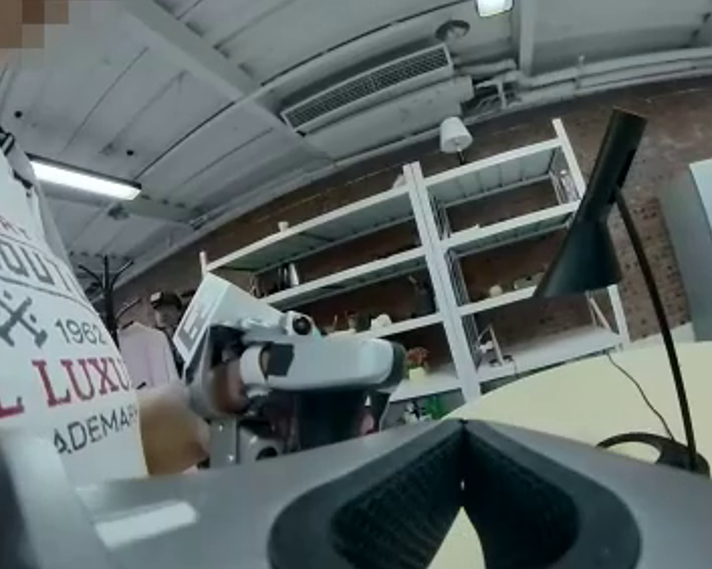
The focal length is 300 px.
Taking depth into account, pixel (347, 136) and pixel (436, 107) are 0.73 m apart.
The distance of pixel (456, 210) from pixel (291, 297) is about 1.43 m.
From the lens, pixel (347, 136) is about 2.34 m away.
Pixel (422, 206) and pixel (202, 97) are 1.79 m apart.
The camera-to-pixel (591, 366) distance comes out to 0.73 m.
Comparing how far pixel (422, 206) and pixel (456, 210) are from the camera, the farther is pixel (456, 210).
